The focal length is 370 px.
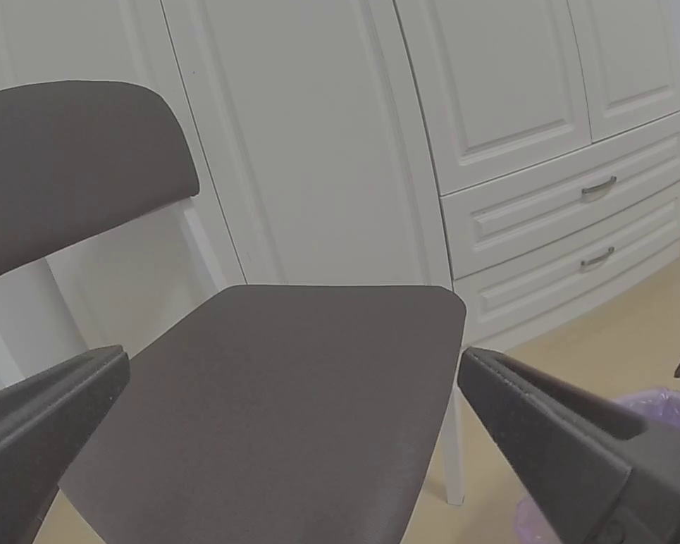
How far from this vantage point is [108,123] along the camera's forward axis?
39.4 cm

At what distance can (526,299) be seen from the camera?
83.5cm

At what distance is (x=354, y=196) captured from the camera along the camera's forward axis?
659 millimetres

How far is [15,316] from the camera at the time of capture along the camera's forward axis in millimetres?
708

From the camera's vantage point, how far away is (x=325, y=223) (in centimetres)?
67.1

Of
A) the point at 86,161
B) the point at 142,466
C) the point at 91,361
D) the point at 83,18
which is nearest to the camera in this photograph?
the point at 91,361

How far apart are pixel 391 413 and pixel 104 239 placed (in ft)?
1.982

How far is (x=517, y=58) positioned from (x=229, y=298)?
68.5 cm

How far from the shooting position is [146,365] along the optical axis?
41.1 cm

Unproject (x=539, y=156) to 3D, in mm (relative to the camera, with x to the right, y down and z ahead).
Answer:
(420, -218, 691)

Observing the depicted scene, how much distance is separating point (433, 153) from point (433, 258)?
20.9 centimetres

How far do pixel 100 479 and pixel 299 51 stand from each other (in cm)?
63.1

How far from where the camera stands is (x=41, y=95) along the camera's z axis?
1.027ft

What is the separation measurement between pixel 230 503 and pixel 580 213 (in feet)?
2.812

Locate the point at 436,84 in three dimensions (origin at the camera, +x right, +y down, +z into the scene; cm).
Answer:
(18.4, -32.8, 59.7)

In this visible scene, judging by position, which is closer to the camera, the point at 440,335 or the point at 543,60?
the point at 440,335

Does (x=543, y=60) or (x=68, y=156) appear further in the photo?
(x=543, y=60)

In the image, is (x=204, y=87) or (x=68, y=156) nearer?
(x=68, y=156)

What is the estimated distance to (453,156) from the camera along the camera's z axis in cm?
65.9

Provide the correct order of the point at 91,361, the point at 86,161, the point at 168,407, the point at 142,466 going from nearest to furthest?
the point at 91,361
the point at 142,466
the point at 168,407
the point at 86,161

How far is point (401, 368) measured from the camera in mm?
332

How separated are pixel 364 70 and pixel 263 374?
505 millimetres

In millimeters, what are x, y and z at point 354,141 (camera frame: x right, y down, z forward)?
(28, -227, 616)
